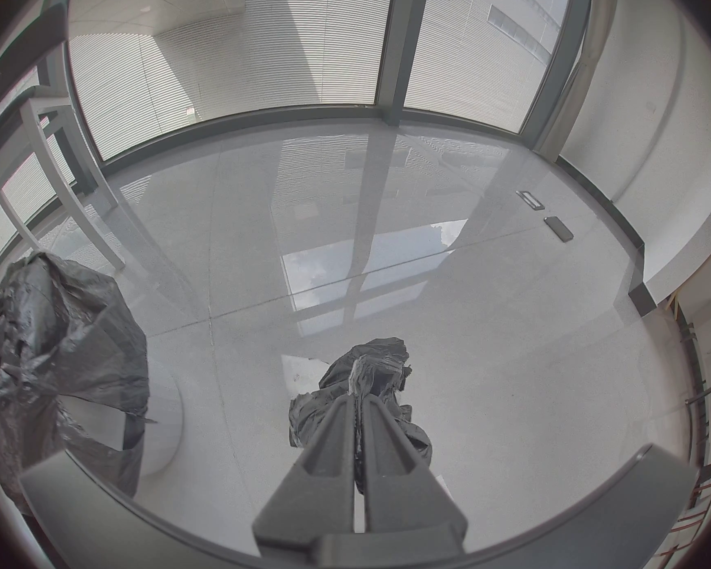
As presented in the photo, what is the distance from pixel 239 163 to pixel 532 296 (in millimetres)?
834

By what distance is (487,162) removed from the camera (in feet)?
2.377

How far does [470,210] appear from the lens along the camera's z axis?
0.489 meters

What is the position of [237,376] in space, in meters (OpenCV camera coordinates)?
(-0.155, 0.121, 0.240)

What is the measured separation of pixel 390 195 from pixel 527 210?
480 millimetres

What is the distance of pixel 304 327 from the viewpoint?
0.288 meters

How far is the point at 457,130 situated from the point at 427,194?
0.883m

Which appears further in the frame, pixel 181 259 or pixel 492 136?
pixel 492 136

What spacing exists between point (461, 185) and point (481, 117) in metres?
1.110

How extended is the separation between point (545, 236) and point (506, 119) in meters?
1.389

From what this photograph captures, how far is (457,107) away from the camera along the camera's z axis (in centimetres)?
97.7

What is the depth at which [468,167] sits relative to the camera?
650 millimetres

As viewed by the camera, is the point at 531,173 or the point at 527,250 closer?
the point at 527,250

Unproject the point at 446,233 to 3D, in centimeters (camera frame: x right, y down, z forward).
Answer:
(19.6, -11.0, 42.5)

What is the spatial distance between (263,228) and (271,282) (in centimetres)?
13.2

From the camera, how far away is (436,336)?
0.973ft

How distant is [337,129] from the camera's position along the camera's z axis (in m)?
0.727

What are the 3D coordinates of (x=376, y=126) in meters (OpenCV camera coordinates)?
(0.089, -0.684, 0.784)

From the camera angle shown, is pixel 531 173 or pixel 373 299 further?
pixel 531 173

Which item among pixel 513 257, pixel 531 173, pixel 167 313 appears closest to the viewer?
pixel 167 313

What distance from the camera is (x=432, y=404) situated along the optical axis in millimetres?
241

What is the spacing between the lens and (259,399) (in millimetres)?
228

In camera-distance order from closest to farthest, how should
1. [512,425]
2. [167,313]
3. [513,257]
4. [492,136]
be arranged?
1. [512,425]
2. [167,313]
3. [513,257]
4. [492,136]
